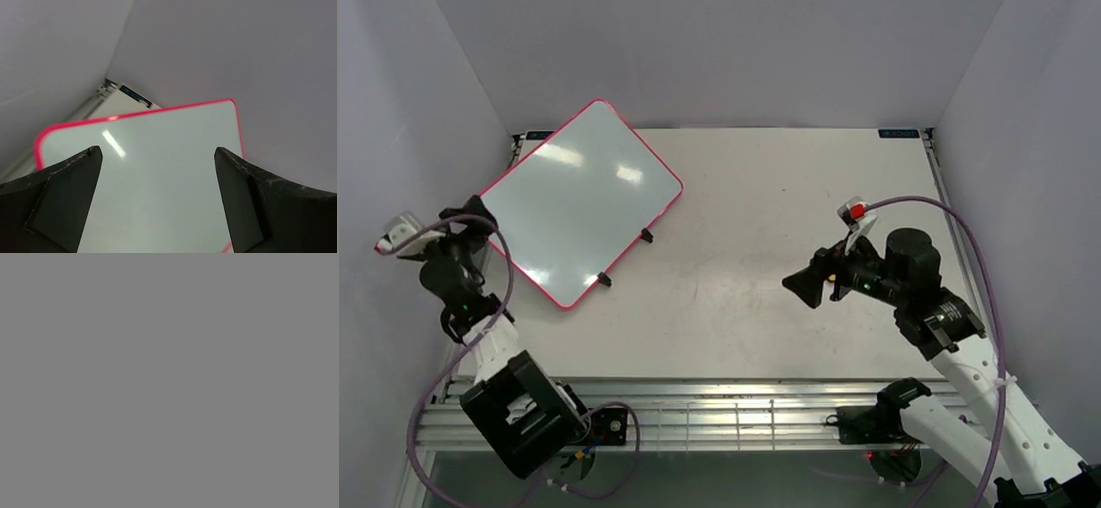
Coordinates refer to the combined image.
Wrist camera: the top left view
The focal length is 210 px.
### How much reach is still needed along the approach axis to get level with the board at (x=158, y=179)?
5.3 centimeters

